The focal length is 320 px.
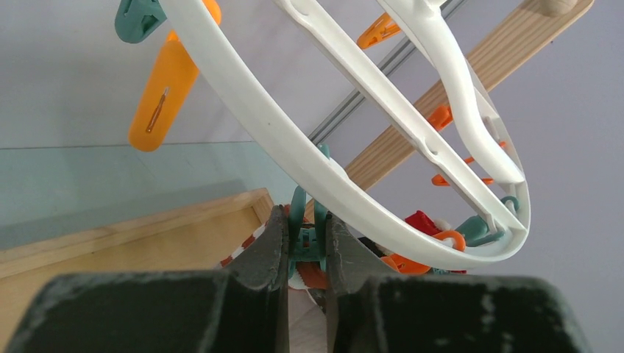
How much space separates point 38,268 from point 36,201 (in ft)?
0.325

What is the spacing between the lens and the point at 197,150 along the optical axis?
651 mm

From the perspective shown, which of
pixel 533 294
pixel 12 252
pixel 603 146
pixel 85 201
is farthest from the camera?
pixel 603 146

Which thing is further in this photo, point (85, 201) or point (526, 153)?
point (526, 153)

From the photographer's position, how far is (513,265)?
63.7 centimetres

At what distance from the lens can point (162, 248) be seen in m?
0.495

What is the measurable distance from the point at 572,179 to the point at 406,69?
1.306 feet

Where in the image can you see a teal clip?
[308,240]

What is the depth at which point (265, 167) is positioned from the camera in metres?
0.752

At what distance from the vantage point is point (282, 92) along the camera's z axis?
2.168 ft

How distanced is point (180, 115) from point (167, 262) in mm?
257

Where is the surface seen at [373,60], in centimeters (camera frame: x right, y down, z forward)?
(13.7, -26.8, 72.2)

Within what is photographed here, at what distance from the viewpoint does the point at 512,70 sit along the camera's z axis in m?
0.332

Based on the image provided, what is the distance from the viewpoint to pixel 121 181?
51.7cm

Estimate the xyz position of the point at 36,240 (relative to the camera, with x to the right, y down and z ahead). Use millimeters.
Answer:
(-360, 81, 406)

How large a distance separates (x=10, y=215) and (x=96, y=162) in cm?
13.3

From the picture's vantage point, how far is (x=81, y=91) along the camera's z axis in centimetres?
42.7

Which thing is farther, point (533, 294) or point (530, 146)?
point (530, 146)
